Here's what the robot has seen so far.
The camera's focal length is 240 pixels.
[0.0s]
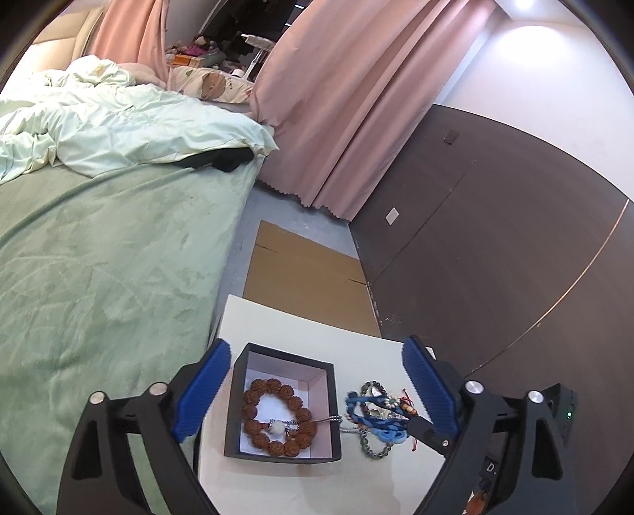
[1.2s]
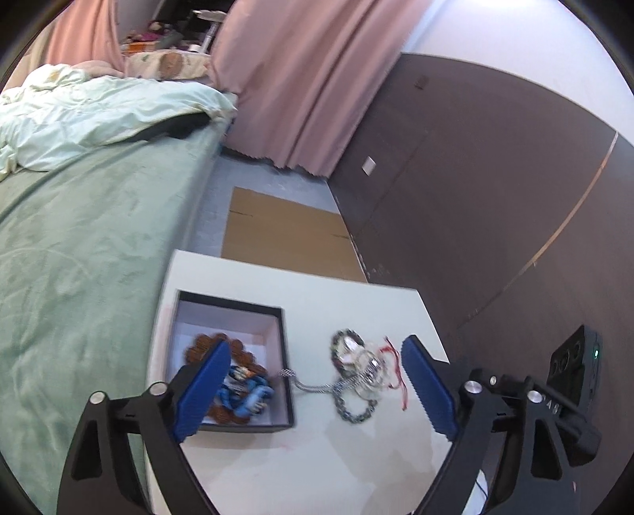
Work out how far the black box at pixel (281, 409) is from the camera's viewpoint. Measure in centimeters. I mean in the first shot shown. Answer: 26 centimetres.
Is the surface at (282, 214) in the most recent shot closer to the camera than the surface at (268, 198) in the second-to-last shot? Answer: Yes.
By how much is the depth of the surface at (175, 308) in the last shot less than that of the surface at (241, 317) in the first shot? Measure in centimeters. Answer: 14 centimetres.
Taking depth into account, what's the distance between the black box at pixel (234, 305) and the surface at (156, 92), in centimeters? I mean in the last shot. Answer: 74 centimetres.
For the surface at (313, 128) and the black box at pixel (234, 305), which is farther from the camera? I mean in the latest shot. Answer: The surface at (313, 128).
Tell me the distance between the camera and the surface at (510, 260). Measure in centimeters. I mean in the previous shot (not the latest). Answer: 67 centimetres.
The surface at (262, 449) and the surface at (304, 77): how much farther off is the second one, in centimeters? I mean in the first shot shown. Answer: 90 centimetres.
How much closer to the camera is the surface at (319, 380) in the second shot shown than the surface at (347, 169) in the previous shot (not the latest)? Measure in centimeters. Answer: 127 centimetres.
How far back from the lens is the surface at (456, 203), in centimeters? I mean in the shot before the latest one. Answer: 98 centimetres.
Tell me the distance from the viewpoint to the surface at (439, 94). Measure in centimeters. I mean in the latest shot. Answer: 84 centimetres.
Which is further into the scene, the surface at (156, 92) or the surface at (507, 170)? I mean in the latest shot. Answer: The surface at (507, 170).
